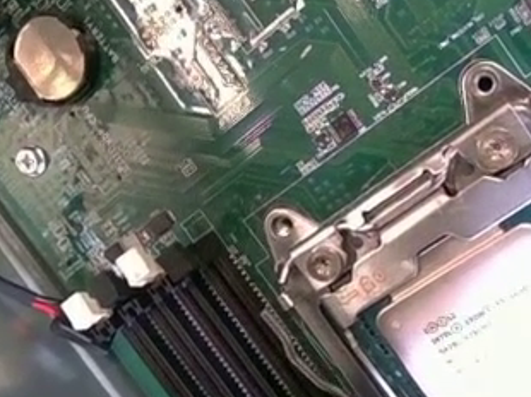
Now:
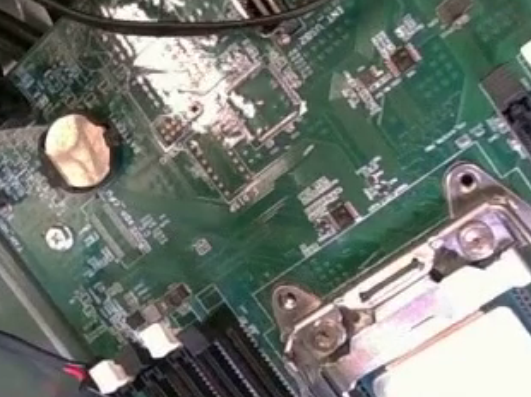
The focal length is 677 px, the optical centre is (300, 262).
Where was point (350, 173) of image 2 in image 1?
[353, 77]
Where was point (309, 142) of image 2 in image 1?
[306, 43]
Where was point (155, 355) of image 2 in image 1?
[132, 284]
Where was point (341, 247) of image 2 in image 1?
[343, 163]
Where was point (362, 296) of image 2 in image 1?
[365, 217]
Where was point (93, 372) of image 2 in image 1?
[65, 306]
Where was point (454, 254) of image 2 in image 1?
[471, 165]
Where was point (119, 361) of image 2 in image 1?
[93, 294]
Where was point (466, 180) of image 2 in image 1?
[485, 82]
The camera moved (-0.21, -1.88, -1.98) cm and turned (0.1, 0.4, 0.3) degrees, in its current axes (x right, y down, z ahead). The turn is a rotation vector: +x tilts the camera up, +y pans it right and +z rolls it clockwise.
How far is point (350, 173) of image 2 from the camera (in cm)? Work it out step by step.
In image 1: (353, 77)
Lens distortion: small
With the camera's turn undone = (353, 77) rotated by (-0.1, -0.4, -0.3) degrees = (347, 78)
Parallax in y = 78 - 173 = -95 px
Pixels from centre = 78 - 262 = -184 px
Depth = (focal length * move down - pixels from centre * move ahead) / parallax = (677 * (-1.88) - (-184) * (-1.98)) / (-95) = (-1272.76 - 364.32) / (-95) = -1637.08 / (-95) = 17.2 cm
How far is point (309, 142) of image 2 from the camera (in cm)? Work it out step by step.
In image 1: (306, 43)
Lens distortion: small
With the camera's turn undone = (306, 43) rotated by (-0.1, -0.4, -0.3) degrees = (300, 44)
Parallax in y = 44 - 142 = -98 px
Pixels from centre = 44 - 262 = -218 px
Depth = (focal length * move down - pixels from centre * move ahead) / parallax = (677 * (-1.88) - (-218) * (-1.98)) / (-98) = (-1272.76 - 431.64) / (-98) = -1704.4 / (-98) = 17.4 cm
